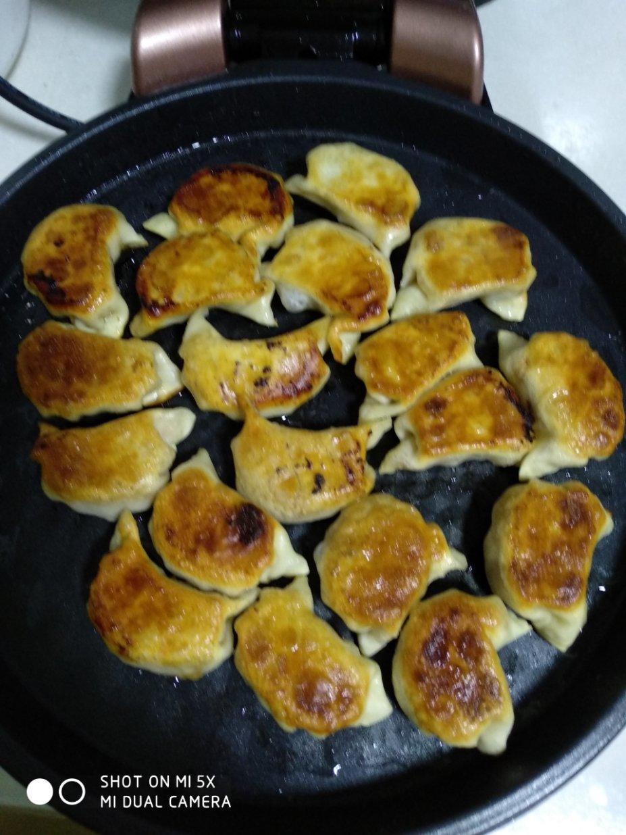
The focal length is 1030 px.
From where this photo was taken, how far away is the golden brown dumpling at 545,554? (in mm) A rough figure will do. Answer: 466 millimeters
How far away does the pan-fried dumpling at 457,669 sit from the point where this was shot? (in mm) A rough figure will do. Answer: 455 millimeters
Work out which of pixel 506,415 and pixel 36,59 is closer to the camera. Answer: Pixel 506,415
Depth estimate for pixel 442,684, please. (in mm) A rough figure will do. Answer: 453 millimeters
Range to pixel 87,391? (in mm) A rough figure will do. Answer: 478 millimeters
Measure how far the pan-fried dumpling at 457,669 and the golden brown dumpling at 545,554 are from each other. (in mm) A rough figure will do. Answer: 65 millimeters
